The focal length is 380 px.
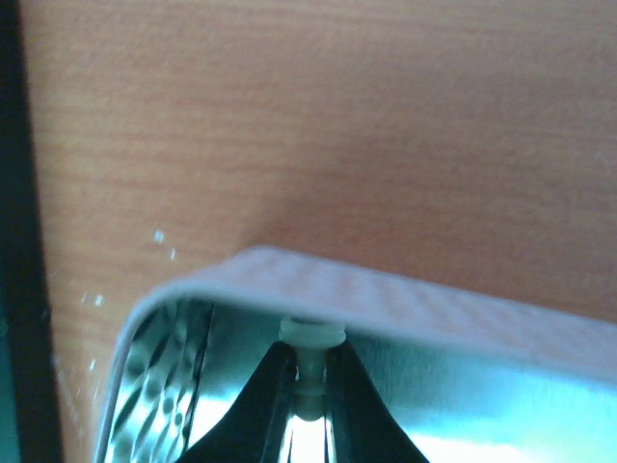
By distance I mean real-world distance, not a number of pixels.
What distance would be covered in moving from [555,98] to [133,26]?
11.8cm

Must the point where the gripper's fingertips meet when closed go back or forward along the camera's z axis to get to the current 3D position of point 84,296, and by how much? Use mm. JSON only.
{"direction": "forward", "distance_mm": 18}

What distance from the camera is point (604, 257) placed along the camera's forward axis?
9.6cm

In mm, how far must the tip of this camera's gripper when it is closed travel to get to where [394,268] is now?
32

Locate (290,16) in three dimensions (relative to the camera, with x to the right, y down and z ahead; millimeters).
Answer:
(-5, -58, 103)

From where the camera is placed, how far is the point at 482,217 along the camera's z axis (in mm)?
100

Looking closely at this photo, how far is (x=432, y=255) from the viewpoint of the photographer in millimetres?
102

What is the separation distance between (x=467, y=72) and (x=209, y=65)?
0.230 ft

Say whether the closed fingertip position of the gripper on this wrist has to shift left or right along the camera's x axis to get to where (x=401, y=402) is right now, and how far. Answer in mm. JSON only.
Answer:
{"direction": "right", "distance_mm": 24}

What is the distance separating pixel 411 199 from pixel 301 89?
42 millimetres

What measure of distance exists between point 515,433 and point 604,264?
5.1 cm

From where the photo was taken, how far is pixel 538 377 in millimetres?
98

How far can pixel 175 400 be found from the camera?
10.1 centimetres

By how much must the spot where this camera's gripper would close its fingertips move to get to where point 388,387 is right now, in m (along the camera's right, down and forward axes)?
(0.021, 0.011, 0.009)

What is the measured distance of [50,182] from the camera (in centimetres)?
11.3

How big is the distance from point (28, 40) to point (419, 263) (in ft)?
0.433

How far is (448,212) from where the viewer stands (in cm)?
10.1

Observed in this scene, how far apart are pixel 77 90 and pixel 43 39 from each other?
0.018m

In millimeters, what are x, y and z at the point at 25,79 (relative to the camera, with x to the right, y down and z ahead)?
(-85, -45, 112)

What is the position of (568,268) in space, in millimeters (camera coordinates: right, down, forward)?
(68, 10, 98)

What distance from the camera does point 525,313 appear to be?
0.098m

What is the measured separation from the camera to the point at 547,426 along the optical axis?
0.100 m
